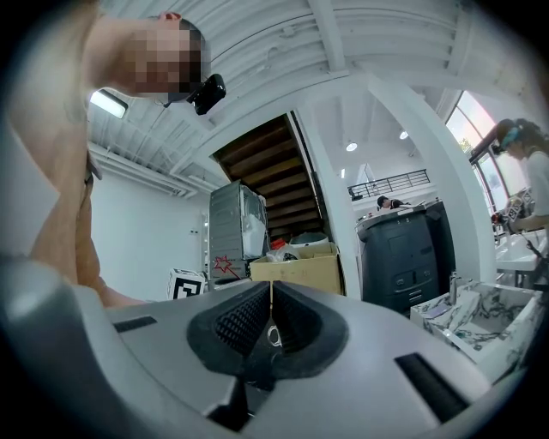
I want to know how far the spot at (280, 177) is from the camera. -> ~2.09 meters
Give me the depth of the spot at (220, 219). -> ~1.36 meters
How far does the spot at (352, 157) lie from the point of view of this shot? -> ~5.36 meters
